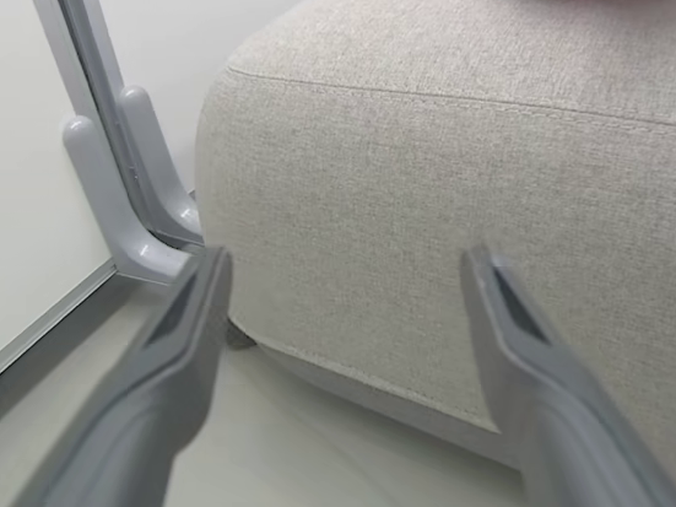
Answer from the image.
[INFO] which nearer the grey post at (x=104, y=103) vs the surface at (x=270, y=129): the surface at (x=270, y=129)
[INFO] depth reading for the surface at (x=203, y=318): 0.090 metres
[INFO] the surface at (x=26, y=259) camera distance: 0.594 metres
